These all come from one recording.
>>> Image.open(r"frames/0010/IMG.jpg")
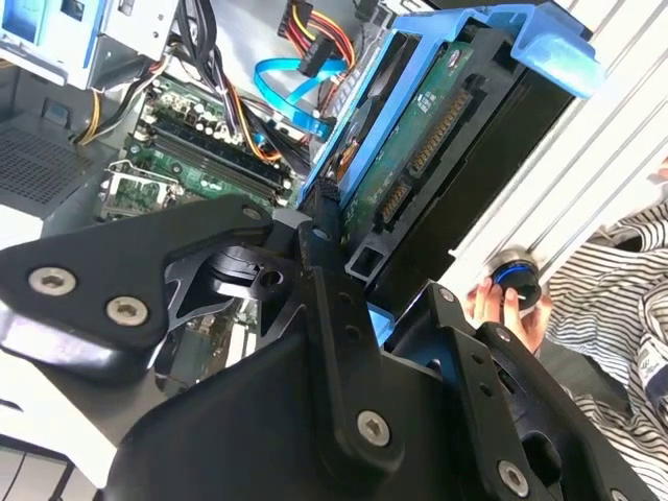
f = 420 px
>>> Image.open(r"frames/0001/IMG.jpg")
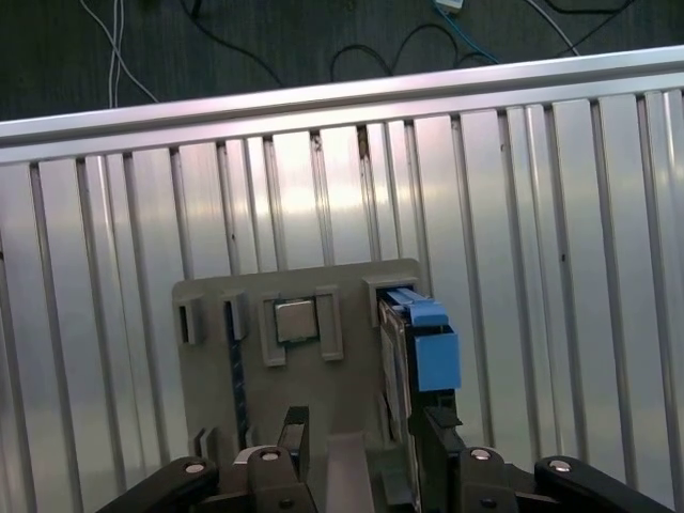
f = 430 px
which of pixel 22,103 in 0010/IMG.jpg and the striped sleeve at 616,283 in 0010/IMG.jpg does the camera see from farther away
The striped sleeve at 616,283 in 0010/IMG.jpg is farther.
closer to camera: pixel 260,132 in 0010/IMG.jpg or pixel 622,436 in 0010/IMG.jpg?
Pixel 260,132 in 0010/IMG.jpg is closest.
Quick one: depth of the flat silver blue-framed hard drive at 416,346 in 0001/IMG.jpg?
It's 199 mm away.
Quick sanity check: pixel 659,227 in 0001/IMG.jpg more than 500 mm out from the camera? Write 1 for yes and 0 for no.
0
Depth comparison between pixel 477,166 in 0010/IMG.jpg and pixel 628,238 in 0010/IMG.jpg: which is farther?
Looks like pixel 628,238 in 0010/IMG.jpg.
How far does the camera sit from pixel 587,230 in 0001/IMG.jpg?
Depth: 362 mm.
